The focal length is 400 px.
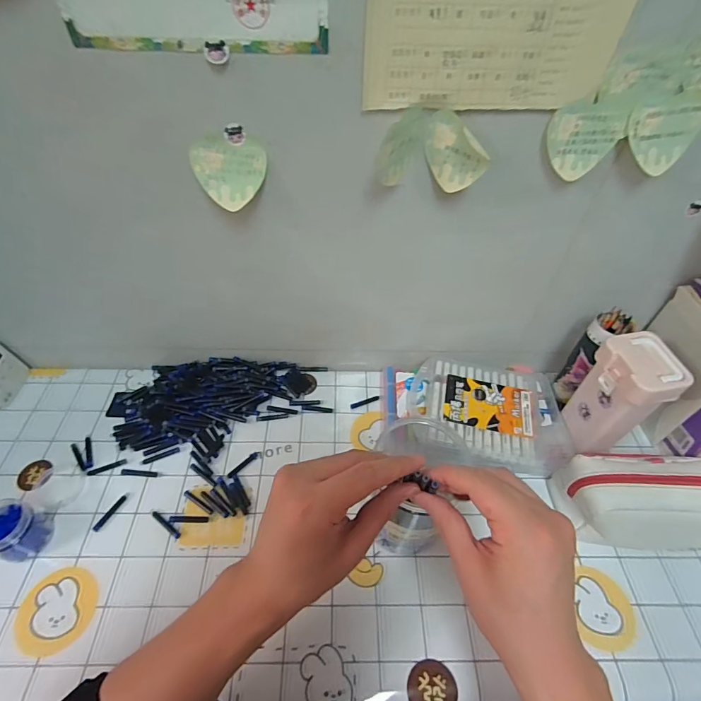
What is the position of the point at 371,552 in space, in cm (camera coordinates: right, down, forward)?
(2.5, 23.9, 47.6)

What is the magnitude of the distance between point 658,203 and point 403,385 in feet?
1.223

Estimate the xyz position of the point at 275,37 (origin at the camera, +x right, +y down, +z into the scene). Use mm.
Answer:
(-61, -255, 328)

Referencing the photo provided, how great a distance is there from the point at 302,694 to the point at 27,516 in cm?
34.3

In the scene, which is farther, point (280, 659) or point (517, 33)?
point (280, 659)

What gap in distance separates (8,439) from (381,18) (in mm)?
655

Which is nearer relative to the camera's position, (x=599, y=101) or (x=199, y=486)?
(x=599, y=101)

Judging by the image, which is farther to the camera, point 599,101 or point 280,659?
point 280,659

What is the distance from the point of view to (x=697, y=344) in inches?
20.17

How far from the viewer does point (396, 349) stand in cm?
63.6

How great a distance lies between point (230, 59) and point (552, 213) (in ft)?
1.191

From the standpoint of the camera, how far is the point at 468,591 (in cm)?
27.4

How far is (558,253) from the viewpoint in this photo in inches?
19.55

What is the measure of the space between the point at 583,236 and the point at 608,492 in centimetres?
29.4

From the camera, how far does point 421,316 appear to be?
1.973 feet

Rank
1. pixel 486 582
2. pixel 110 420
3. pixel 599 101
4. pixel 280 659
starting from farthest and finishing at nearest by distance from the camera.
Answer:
pixel 110 420 > pixel 280 659 > pixel 599 101 > pixel 486 582

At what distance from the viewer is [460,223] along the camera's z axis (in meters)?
0.488

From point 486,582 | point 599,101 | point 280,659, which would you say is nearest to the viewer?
point 486,582

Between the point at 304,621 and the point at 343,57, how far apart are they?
546mm

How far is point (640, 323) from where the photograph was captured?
58.4 cm

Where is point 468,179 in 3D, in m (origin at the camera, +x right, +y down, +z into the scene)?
(0.115, -0.167, 0.392)

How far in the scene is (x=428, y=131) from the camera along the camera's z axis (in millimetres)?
379

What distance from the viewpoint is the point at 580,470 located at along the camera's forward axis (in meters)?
0.483
